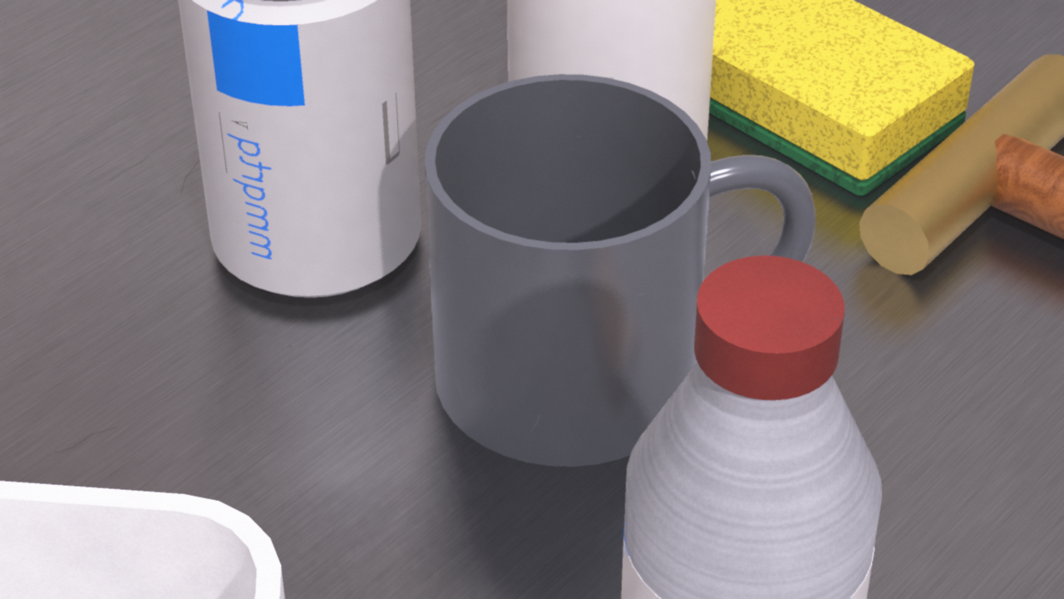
How much distance separates the camera from the mug located at (582, 309)?
around 591 mm
Check whether the distance from the camera to the sponge located at (835, 86) exceeds 1000 mm. Write 1 for yes and 0 for no.
0
Depth estimate for the bottle located at (755, 452), please.
around 433 mm
Can you see whether the point at (825, 295) or the point at (558, 544) is farther from the camera?
the point at (558, 544)
Judging from the image, how far is the point at (244, 589) from the bottle located at (755, 452)?
around 171 mm
Can you estimate how far the mug located at (582, 309) is from the point at (558, 544)?
around 71 mm
